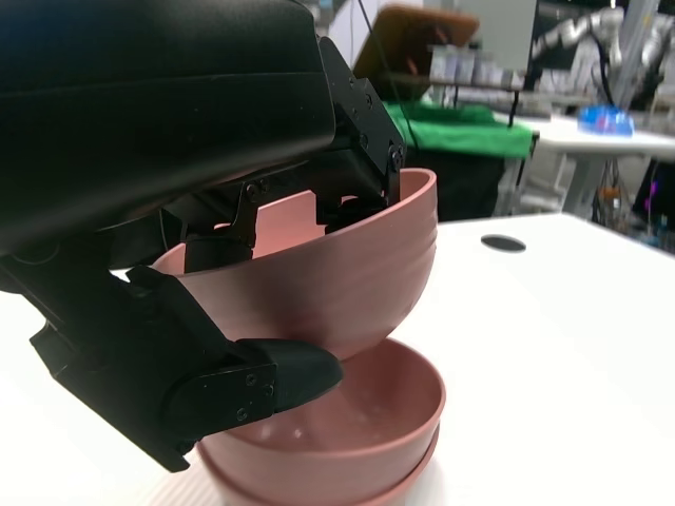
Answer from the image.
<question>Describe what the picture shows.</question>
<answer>A black robotic gripper holds a pink bowl above other stacked pink bowls on a white table, with a cluttered workspace behind.</answer>
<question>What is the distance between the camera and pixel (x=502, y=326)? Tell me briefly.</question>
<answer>The photo places pixel (x=502, y=326) at a depth of 387 mm.</answer>
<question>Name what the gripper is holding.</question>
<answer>A pink bowl</answer>
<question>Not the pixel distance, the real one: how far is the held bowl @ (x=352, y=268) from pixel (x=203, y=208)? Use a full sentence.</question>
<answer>The distance from the held bowl @ (x=352, y=268) to pixel (x=203, y=208) is 49 mm.</answer>
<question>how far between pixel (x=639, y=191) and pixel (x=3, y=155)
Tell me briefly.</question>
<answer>From pixel (x=639, y=191) to pixel (x=3, y=155) it is 2899 mm.</answer>
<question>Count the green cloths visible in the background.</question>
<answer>There is one green cloth in the background.</answer>
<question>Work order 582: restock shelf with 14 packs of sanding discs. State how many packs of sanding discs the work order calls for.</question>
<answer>14 packs</answer>
